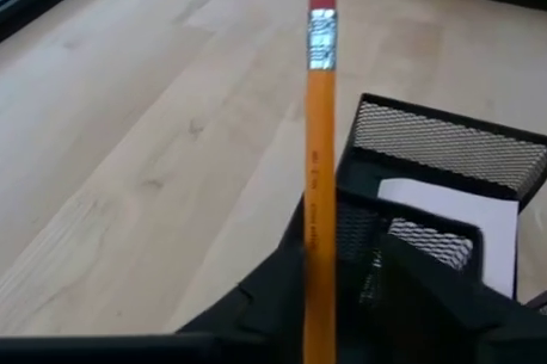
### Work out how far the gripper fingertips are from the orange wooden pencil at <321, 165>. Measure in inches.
1.1 in

